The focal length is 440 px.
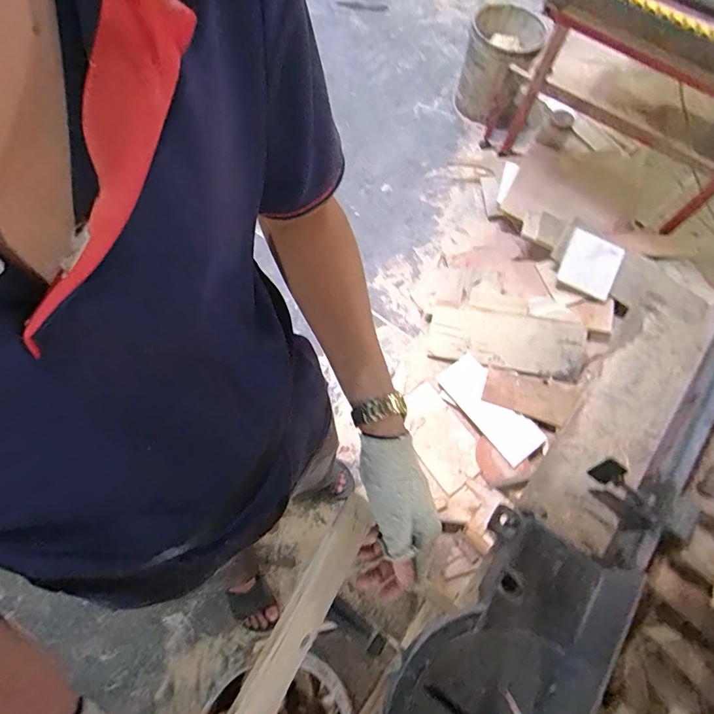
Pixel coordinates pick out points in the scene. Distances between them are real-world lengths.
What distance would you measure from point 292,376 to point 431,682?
14.01 inches

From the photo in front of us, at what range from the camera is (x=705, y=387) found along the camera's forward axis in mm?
616

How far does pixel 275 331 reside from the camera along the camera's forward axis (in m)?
0.390

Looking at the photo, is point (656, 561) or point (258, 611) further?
point (258, 611)

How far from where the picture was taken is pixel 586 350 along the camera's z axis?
4.535 feet

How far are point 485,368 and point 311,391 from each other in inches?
38.93

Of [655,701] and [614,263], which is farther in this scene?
[614,263]

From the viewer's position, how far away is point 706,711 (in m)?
0.442

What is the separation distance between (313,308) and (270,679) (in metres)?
0.330

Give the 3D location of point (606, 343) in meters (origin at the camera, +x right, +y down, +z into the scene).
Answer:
(0.775, -0.042, 1.374)

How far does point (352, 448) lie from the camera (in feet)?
4.370

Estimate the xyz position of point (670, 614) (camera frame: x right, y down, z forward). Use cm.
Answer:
(35.2, 28.9, 49.7)

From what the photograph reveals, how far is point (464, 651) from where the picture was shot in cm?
48.0

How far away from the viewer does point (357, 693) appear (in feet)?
3.482

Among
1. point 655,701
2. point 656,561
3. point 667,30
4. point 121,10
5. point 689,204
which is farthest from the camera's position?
point 689,204

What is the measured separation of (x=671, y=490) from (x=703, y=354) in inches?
9.49

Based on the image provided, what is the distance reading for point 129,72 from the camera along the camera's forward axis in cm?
15.2

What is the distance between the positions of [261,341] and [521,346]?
1.158m

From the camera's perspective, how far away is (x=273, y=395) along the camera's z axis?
397mm

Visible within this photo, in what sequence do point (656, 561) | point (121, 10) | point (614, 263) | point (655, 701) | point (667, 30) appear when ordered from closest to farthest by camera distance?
point (121, 10), point (655, 701), point (656, 561), point (667, 30), point (614, 263)

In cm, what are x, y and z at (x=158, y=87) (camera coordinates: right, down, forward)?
(-7.0, -9.5, 15.6)

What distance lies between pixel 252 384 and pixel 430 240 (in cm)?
136.9
